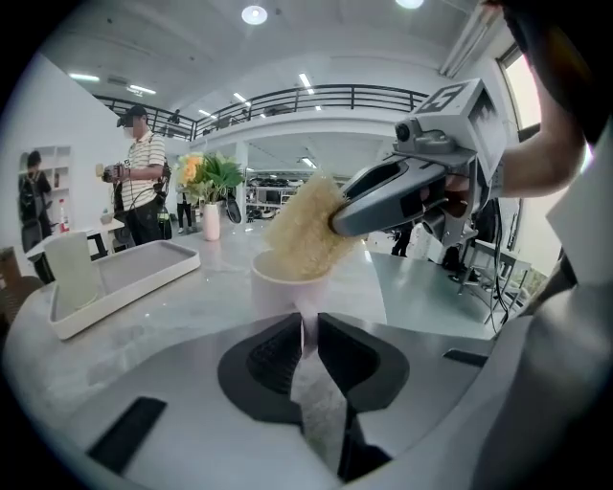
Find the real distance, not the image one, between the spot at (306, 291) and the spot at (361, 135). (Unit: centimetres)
348.5 cm
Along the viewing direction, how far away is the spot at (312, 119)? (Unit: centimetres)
249.3 cm
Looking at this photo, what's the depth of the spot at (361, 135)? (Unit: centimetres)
248.1 cm
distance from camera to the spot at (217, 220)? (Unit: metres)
0.468 m
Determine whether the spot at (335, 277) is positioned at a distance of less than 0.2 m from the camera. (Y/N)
N
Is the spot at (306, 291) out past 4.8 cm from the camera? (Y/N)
Y
